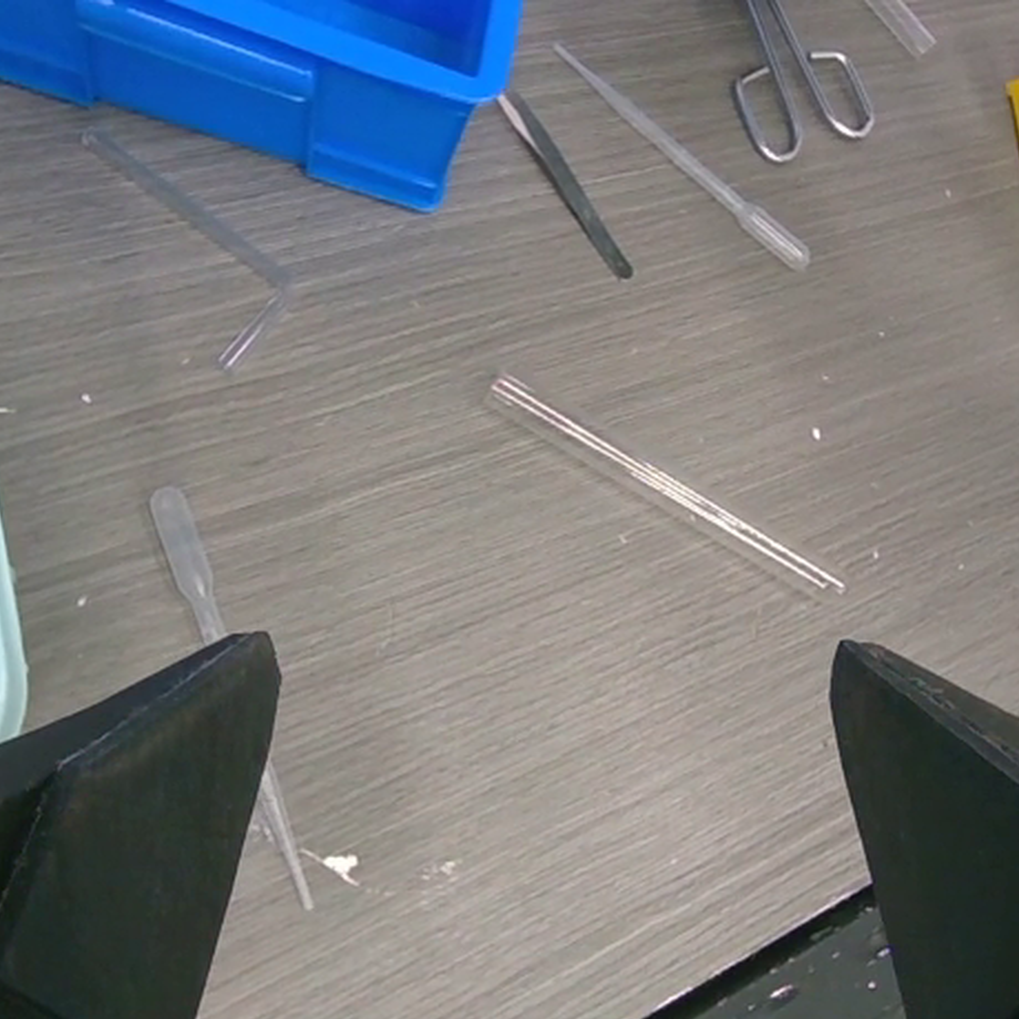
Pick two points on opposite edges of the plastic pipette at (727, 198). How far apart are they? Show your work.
Real span ≈ 13.2 cm
Edge pixels: (590, 86), (807, 264)
Apparent span = √((807 - 590)² + (264 - 86)²) = 281 px
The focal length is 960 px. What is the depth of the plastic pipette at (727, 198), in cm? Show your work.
Distance = focal length × real span / apparent span = 960 × 13.2 / 281 = 45.1 cm
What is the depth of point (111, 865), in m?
0.095
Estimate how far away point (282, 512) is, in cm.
35.5
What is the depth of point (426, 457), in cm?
37.9
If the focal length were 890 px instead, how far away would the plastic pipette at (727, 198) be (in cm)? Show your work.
Distance = focal length × real span / apparent span = 890 × 13.2 / 281 = 41.8 cm
